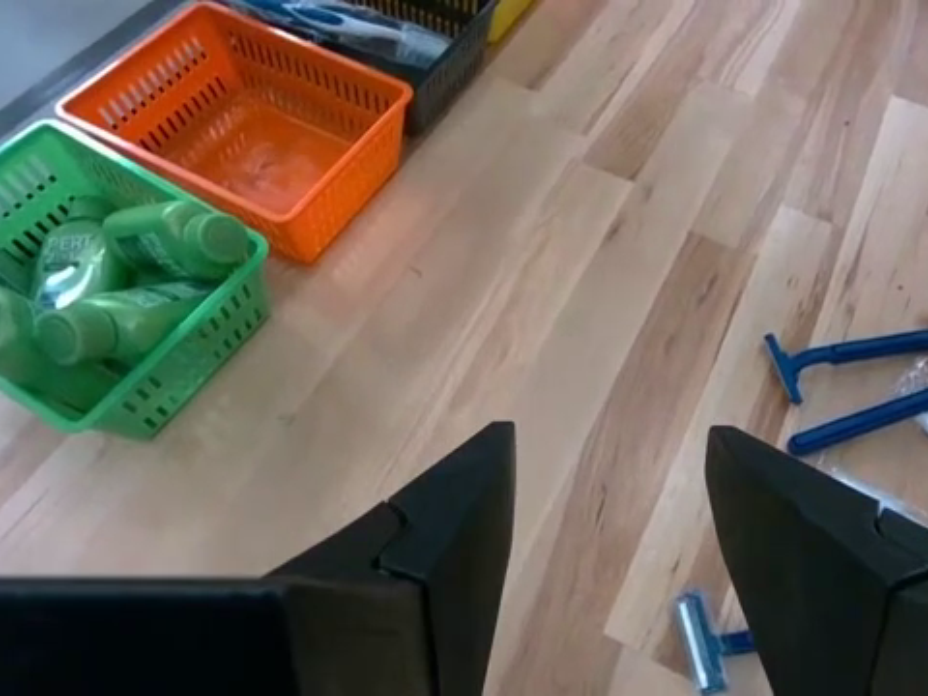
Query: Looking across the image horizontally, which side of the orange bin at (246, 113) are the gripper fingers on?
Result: right
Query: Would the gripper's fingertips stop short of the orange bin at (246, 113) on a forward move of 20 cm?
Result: yes
